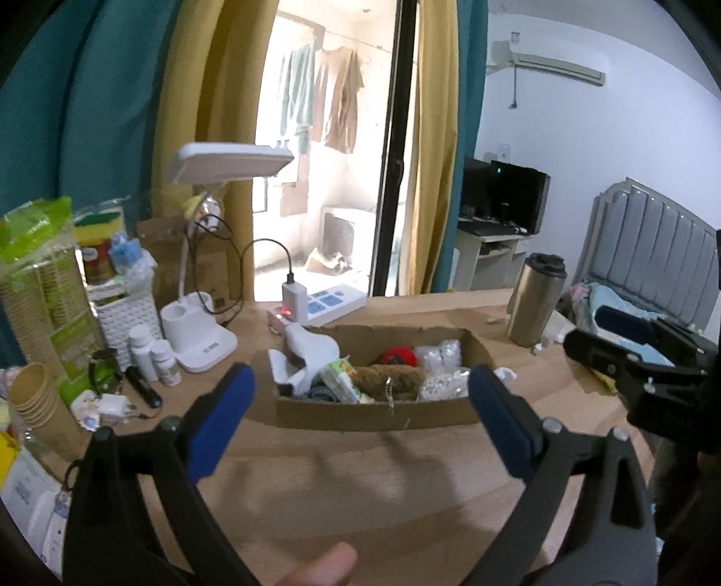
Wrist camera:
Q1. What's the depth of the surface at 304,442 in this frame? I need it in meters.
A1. approximately 0.27 metres

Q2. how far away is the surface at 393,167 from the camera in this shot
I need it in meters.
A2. approximately 1.21 metres

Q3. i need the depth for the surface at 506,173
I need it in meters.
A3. approximately 1.61 metres

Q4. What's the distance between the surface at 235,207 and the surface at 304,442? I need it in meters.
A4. approximately 0.46 metres

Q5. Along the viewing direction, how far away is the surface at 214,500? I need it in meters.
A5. approximately 0.18 metres

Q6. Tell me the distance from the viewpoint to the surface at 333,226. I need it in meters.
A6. approximately 2.58 metres

